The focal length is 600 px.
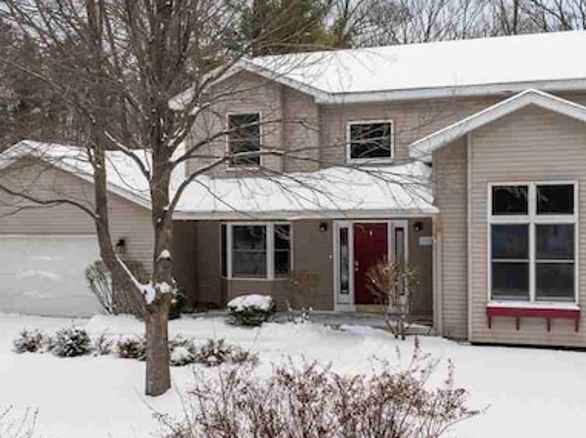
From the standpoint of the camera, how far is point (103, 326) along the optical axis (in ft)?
42.5

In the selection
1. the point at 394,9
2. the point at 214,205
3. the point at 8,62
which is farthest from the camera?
the point at 394,9

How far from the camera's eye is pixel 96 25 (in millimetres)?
7693

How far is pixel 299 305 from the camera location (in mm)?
14723

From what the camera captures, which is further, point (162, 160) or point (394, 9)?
point (394, 9)

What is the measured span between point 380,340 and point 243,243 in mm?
5121

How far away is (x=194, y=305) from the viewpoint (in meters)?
15.6

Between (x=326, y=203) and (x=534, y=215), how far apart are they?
168 inches

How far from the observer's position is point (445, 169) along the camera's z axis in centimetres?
1200

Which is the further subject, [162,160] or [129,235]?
[129,235]

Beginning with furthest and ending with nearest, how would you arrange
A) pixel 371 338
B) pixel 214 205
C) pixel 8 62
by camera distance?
pixel 214 205 > pixel 371 338 > pixel 8 62

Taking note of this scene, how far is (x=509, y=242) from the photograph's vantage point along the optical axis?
11.3 m

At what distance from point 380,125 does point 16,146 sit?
8145 millimetres

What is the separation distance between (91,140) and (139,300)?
2293mm

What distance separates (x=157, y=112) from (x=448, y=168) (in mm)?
6384

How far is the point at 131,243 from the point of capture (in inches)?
569

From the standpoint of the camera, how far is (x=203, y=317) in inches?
561

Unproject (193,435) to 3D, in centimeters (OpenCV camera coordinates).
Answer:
(-70, 152, 418)

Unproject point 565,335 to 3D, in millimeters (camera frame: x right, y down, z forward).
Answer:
(5041, 2167, 10937)

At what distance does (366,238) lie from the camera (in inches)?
573

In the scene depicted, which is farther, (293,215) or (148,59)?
(293,215)

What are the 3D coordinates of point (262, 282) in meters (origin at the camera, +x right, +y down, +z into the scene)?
(-0.76, 1.59, 15.08)

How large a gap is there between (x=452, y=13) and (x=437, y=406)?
86.6 feet
